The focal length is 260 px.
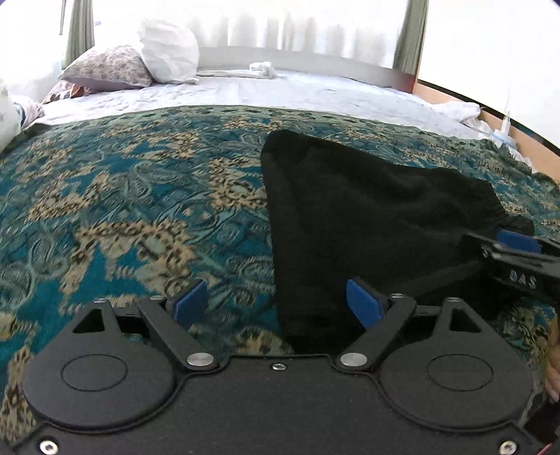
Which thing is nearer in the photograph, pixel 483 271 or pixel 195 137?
pixel 483 271

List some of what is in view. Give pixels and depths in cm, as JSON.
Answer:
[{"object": "teal patterned bedspread", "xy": [140, 210], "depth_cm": 22.0}]

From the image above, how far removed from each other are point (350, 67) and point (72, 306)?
1.839m

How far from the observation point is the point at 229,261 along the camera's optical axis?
18.5 centimetres

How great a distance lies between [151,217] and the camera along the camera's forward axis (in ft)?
0.705

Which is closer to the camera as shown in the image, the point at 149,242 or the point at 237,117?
the point at 149,242

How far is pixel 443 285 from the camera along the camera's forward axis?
0.154 meters

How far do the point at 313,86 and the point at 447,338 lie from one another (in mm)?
1067

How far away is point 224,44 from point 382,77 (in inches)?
42.56

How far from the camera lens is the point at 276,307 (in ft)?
0.483

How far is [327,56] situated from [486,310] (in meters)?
1.716

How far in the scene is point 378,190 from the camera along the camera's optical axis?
10.26 inches

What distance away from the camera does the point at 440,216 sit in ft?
0.766

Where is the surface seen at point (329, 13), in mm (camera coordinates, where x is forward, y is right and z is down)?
(1260, 320, -1306)

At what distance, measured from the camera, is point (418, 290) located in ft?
0.502

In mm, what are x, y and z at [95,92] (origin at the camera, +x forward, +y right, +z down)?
(795, -762, -530)

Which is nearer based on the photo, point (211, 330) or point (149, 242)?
point (211, 330)

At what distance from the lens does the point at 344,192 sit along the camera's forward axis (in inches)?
9.63
